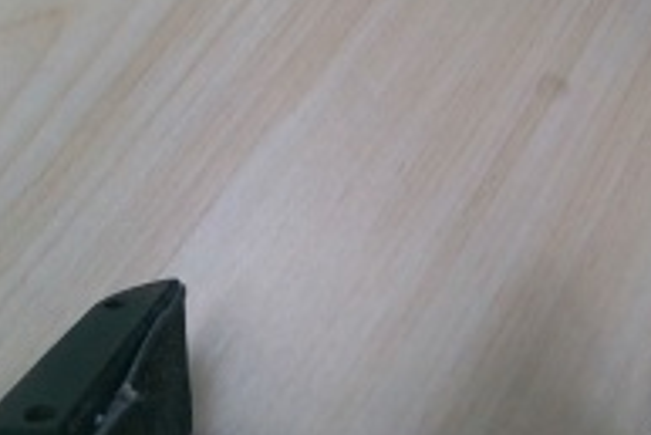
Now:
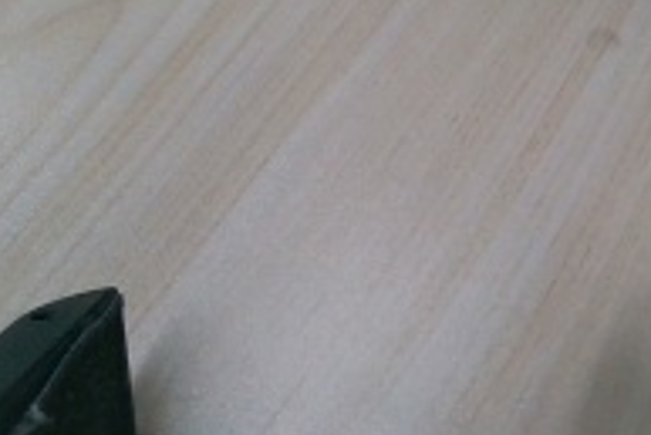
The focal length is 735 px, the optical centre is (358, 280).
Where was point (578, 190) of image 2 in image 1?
[519, 248]
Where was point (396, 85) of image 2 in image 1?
[344, 127]
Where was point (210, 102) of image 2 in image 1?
[153, 138]
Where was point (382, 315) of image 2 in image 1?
[322, 375]
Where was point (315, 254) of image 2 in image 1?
[257, 309]
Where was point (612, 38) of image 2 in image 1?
[561, 85]
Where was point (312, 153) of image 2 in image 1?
[256, 198]
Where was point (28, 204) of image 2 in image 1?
out of view
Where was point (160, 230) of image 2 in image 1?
[98, 278]
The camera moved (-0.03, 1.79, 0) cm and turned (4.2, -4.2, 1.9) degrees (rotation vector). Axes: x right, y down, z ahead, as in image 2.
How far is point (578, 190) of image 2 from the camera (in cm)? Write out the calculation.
Same point in image 1: (519, 248)
Lens distortion: small
Corrected for the turn = (519, 248) rotated by (-4.2, 4.2, -1.9) degrees = (576, 295)
Disparity in y = 295 - 190 = 105 px
Pixels from centre = 295 - 280 = 15 px
Depth = (focal length · move down - pixels from centre · move ahead) / disparity = (735 · 1.79 - 15 · 0) / 105 = (1315.65 - 0) / 105 = 1315.65 / 105 = 12.5 cm
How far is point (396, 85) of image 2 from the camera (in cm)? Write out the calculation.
Same point in image 1: (344, 127)
Lens distortion: small
Corrected for the turn = (344, 127) rotated by (-4.2, 4.2, -1.9) degrees = (394, 182)
Disparity in y = 182 - 85 = 97 px
Pixels from centre = 182 - 280 = -98 px
Depth = (focal length · move down - pixels from centre · move ahead) / disparity = (735 · 1.79 - (-98) · 0) / 97 = (1315.65 - 0) / 97 = 1315.65 / 97 = 13.6 cm
